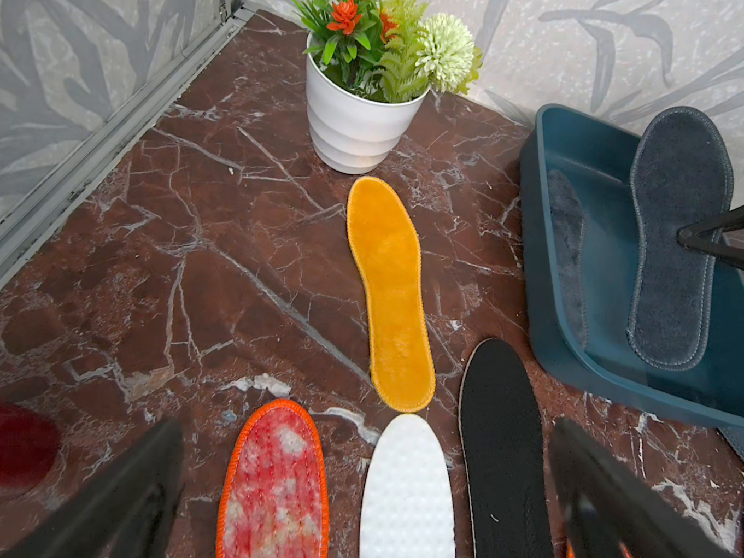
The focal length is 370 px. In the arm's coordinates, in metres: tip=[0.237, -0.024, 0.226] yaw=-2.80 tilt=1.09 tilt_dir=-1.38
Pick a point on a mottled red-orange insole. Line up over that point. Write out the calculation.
Mottled red-orange insole: pixel (274, 497)
Spot straight below the gripper: (285, 479)
Offset right in the picture ~ -0.007 m
Offset up in the picture ~ -0.010 m
Picture right, in the arm's axes = (cos(yaw), sin(yaw)) = (cos(-2.80), sin(-2.80)) = (-0.942, -0.335)
Picture up, in the arm's axes = (-sin(yaw), cos(yaw)) = (0.335, -0.942)
Move = offset right * picture right + offset up * picture up = -0.007 * (-0.942, -0.335) + (-0.010) * (0.335, -0.942) = (0.003, 0.012) m
Target = tip + move = (0.237, -0.024) + (0.003, 0.012) = (0.240, -0.012) m
Distance to move = sqrt(0.003**2 + 0.012**2) = 0.012 m
Lined up already (within 0.02 m)? 0.012 < 0.02, so yes
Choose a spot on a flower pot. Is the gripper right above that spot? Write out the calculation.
Flower pot: pixel (358, 128)
Spot straight below the gripper: (285, 479)
Offset right in the picture ~ 0.029 m
Offset up in the picture ~ 0.269 m
Picture right, in the arm's axes = (cos(yaw), sin(yaw)) = (cos(-2.80), sin(-2.80)) = (-0.942, -0.335)
Picture up, in the arm's axes = (-sin(yaw), cos(yaw)) = (0.335, -0.942)
Move = offset right * picture right + offset up * picture up = 0.029 * (-0.942, -0.335) + 0.269 * (0.335, -0.942) = (0.063, -0.263) m
Target = tip + move = (0.237, -0.024) + (0.063, -0.263) = (0.300, -0.287) m
Distance to move = sqrt(0.063**2 + (-0.263)**2) = 0.270 m
Lined up (within 0.02 m)? 0.270 >= 0.02, so no
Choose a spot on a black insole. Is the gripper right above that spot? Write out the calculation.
Black insole: pixel (500, 424)
Spot straight below the gripper: (285, 479)
Offset right in the picture ~ 0.182 m
Offset up in the picture ~ 0.039 m
Picture right, in the arm's axes = (cos(yaw), sin(yaw)) = (cos(-2.80), sin(-2.80)) = (-0.942, -0.335)
Picture up, in the arm's axes = (-sin(yaw), cos(yaw)) = (0.335, -0.942)
Move = offset right * picture right + offset up * picture up = 0.182 * (-0.942, -0.335) + 0.039 * (0.335, -0.942) = (-0.158, -0.098) m
Target = tip + move = (0.237, -0.024) + (-0.158, -0.098) = (0.079, -0.122) m
Distance to move = sqrt((-0.158)**2 + (-0.098)**2) = 0.186 m
Lined up (within 0.02 m)? 0.186 >= 0.02, so no
